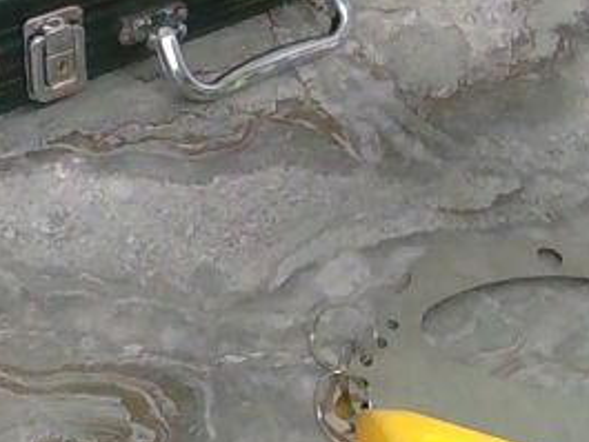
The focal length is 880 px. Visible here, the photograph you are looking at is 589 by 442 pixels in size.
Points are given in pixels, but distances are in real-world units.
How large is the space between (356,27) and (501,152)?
101mm

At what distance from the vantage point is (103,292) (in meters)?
0.308

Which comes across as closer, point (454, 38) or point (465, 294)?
point (465, 294)

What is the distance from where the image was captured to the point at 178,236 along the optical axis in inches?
13.03

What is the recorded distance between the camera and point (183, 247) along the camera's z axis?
327mm

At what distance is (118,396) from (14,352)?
39 millimetres

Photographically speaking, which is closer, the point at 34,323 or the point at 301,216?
the point at 34,323

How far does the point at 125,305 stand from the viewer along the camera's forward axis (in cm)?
30.6

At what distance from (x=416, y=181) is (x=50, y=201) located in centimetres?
14.8

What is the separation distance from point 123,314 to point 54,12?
0.410 ft

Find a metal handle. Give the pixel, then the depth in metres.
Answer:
[252,45], 0.418 metres

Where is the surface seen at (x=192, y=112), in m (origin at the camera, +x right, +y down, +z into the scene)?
(-0.045, -0.048, 0.379)

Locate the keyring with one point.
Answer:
(338, 409)

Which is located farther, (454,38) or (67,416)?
(454,38)

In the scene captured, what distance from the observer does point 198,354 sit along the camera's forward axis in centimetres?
29.7

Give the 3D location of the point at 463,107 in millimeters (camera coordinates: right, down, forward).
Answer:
(74, -51, 404)

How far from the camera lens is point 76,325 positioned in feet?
0.973

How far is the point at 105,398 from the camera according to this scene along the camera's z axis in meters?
0.280

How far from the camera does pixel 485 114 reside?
0.402m
